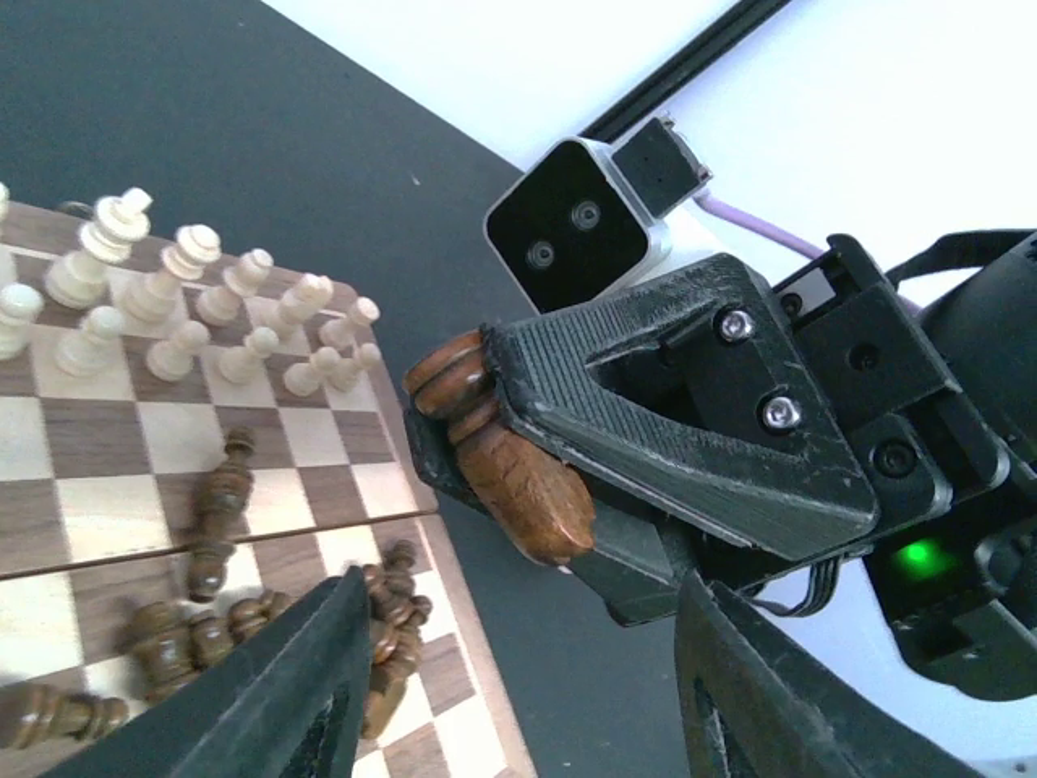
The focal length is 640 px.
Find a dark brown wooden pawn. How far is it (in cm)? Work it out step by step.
Position in the image: (538, 498)
Opposite edges: (434, 351), (576, 555)
Span in the image = √((576 − 434)² + (555 − 351)²) = 249 px
True span ≈ 3.7 cm
Distance = focal length × true span / span in the image = 640 × 3.7 / 249 = 9.5 cm
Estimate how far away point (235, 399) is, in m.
0.269
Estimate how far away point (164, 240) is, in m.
0.284
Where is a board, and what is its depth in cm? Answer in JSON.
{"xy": [106, 454], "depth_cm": 21.4}
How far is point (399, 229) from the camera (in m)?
0.512
